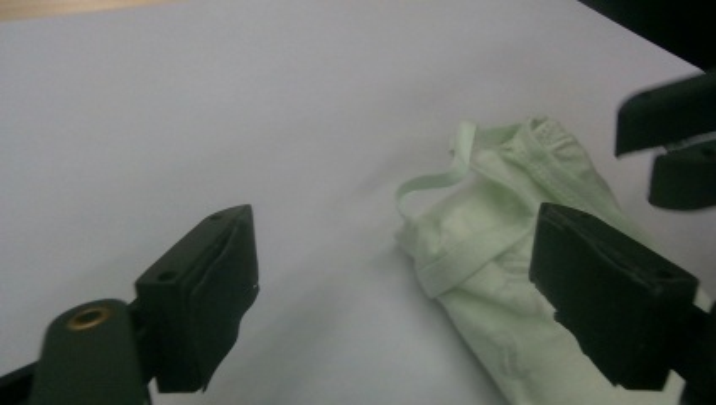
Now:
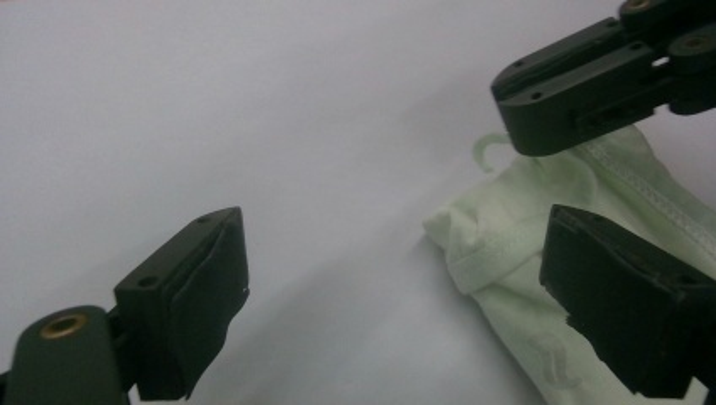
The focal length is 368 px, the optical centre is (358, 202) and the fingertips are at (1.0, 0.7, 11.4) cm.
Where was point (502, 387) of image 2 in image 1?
[465, 380]
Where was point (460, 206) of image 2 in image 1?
[427, 218]
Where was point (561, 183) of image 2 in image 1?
[514, 197]
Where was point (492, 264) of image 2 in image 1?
[453, 270]
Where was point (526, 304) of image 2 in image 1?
[483, 305]
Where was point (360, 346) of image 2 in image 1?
[343, 347]
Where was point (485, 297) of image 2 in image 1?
[449, 300]
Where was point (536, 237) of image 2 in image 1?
[492, 245]
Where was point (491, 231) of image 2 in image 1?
[452, 241]
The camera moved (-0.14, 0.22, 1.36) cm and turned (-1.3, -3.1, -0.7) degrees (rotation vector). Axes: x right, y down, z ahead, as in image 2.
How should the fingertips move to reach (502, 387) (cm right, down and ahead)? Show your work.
Same point in image 1: (465, 380)
Lens distortion: small
Without the rotation = (465, 380) rotated by (1.3, 3.1, 0.7) degrees = (484, 374)
Parallax in x = 484 − 502 = -18 px
Pixels from centre = 484 − 358 = 126 px
Depth = (focal length × move right − pixels from centre × move ahead) / parallax = (368 × (-0.14) − 126 × 1.36) / (-18) = (-51.52 − 171.36) / (-18) = -222.88 / (-18) = 12.4 cm
Right of the camera = (x − centre x) × depth / focal length = (502 − 358) × 12.4 / 368 = 4.9 cm
Down from the camera = (y − centre y) × depth / focal length = (387 − 202) × 12.4 / 368 = 6.2 cm
Offset = (right, down, depth) − fingertips = (4.9, 6.2, 12.4) − (1.0, 0.7, 11.4) = (3.9, 5.5, 1.0) cm
If I closed now, would that point be between the fingertips? no
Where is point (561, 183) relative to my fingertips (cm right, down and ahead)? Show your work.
Same point in image 1: (514, 197)
Lens distortion: small
Without the rotation = (514, 197) rotated by (1.3, 3.1, 0.7) degrees = (538, 190)
Parallax in x = 538 − 561 = -23 px
Pixels from centre = 538 − 358 = 180 px
Depth = (focal length × move right − pixels from centre × move ahead) / parallax = (368 × (-0.14) − 180 × 1.36) / (-23) = (-51.52 − 244.8) / (-23) = -296.32 / (-23) = 12.9 cm
Right of the camera = (x − centre x) × depth / focal length = (561 − 358) × 12.9 / 368 = 7.1 cm
Down from the camera = (y − centre y) × depth / focal length = (183 − 202) × 12.9 / 368 = -0.7 cm
Offset = (right, down, depth) − fingertips = (7.1, -0.7, 12.9) − (1.0, 0.7, 11.4) = (6.1, -1.4, 1.5) cm
If I closed now, would that point be between the fingertips? no
